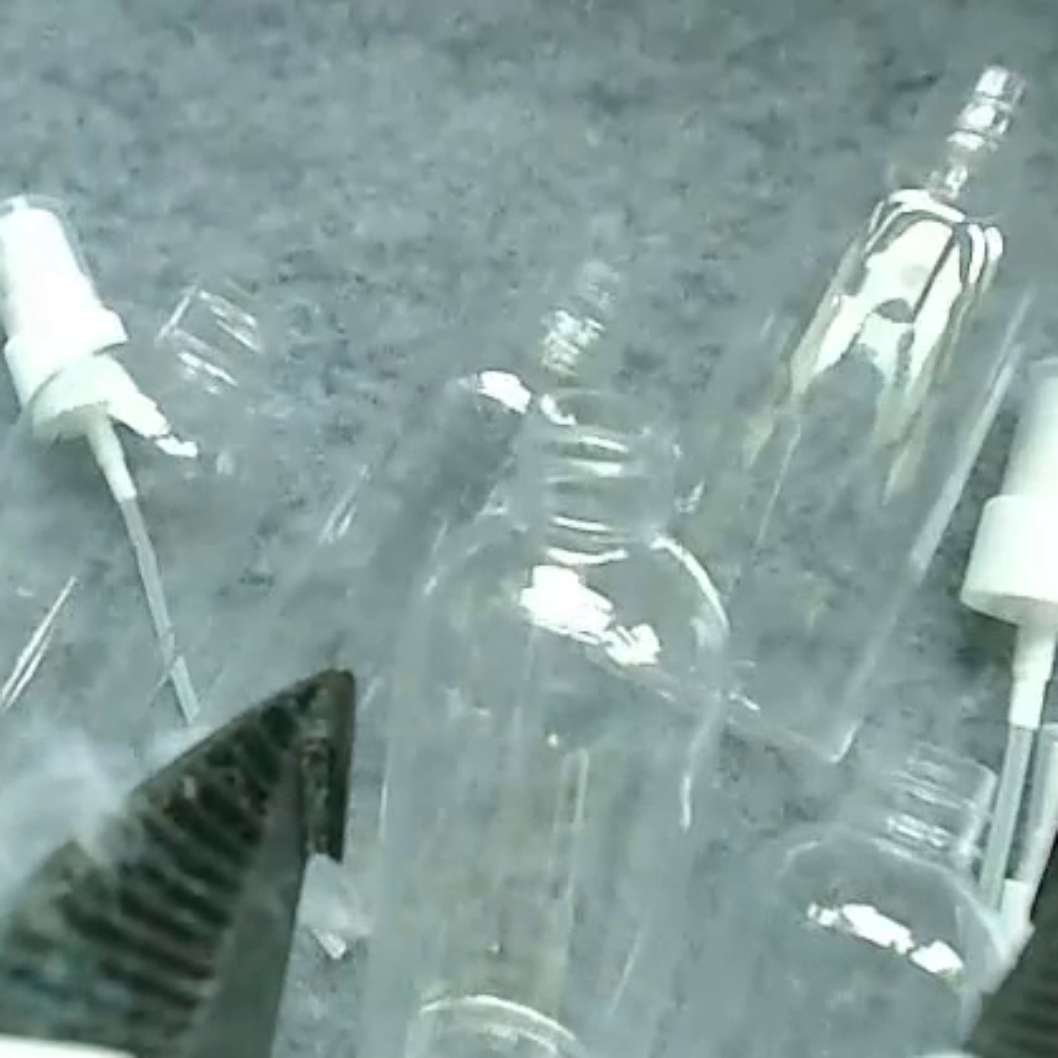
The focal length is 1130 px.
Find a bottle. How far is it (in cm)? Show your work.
Location: (554, 690)
Endpoints: (390, 738), (703, 762)
Span in the image = sqrt((703 - 390)^2 + (762 - 738)^2) = 314 px
Real span ≈ 5.4 cm
Distance = focal length * real span / span in the image = 1130 * 5.4 / 314 = 19.4 cm
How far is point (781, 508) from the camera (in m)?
0.199
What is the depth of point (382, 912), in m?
0.195
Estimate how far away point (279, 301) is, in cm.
22.3
